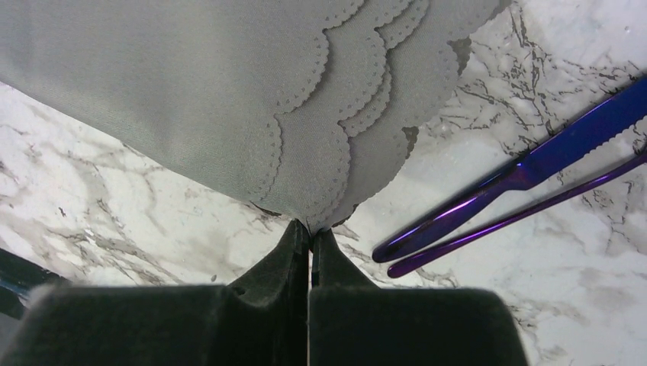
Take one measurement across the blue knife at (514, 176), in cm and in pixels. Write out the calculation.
Real size ≈ 1.7 cm
Endpoints: (507, 164), (523, 190)
Size in the image = √((523 − 507)² + (190 − 164)²) = 31 px
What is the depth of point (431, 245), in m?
0.217
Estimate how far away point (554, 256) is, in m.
0.203
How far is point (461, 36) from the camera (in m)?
0.116
